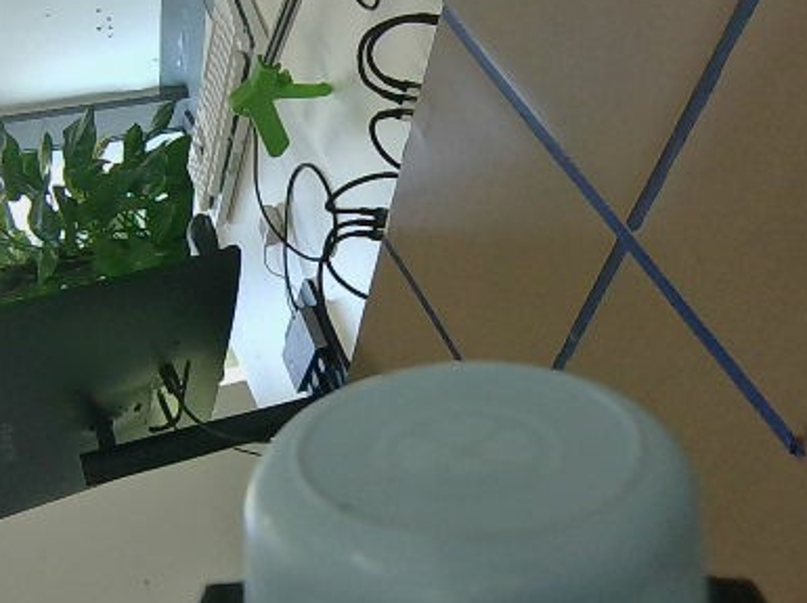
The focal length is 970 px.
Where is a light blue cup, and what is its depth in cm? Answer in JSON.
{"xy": [474, 576], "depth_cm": 10.4}
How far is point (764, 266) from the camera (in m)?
0.49
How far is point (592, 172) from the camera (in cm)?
59.8
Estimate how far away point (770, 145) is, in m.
0.47
